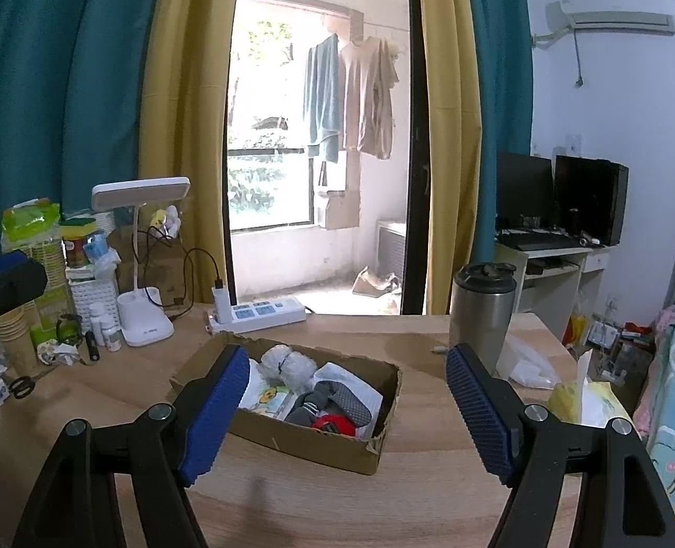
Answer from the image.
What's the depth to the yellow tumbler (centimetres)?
No yellow tumbler in this image
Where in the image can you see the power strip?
column 260, row 313
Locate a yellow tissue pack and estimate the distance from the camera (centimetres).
column 588, row 399, 26.5cm
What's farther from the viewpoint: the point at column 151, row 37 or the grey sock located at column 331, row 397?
point at column 151, row 37
